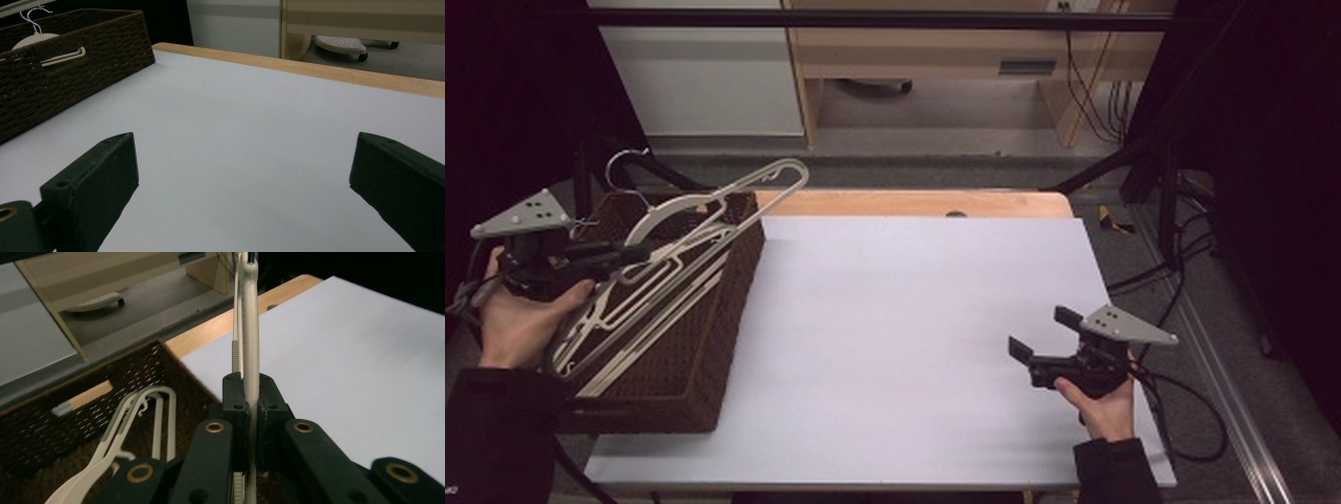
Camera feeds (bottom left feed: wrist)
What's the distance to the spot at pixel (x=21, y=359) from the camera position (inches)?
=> 46.2 inches
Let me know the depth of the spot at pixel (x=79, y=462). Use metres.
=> 0.340 metres
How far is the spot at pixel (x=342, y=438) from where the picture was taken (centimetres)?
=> 35.3 centimetres
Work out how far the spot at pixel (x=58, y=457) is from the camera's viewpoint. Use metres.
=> 0.345 metres
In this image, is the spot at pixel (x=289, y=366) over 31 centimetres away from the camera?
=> yes
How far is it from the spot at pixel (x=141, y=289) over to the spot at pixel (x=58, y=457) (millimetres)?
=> 1947 millimetres
